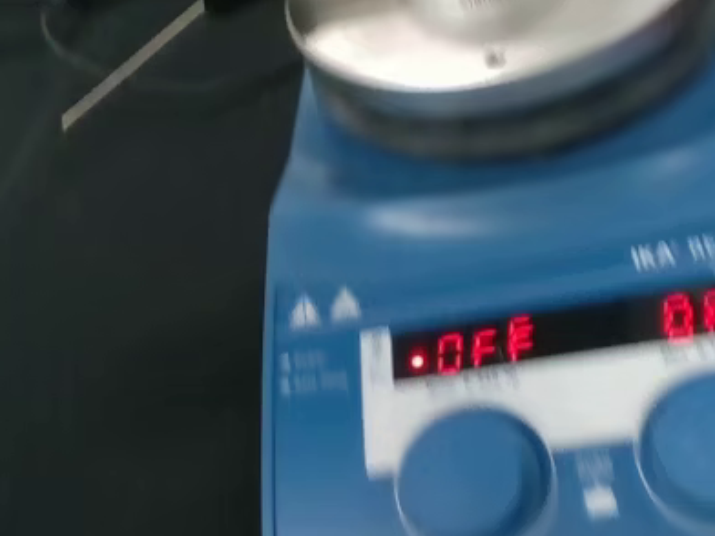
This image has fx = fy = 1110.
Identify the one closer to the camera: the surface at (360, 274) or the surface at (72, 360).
surface at (360, 274)
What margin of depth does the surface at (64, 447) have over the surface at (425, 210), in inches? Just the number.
2.1
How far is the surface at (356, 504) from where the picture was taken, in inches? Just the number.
11.8
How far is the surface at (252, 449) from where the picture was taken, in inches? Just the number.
14.3
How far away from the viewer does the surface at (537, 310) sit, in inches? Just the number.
12.0
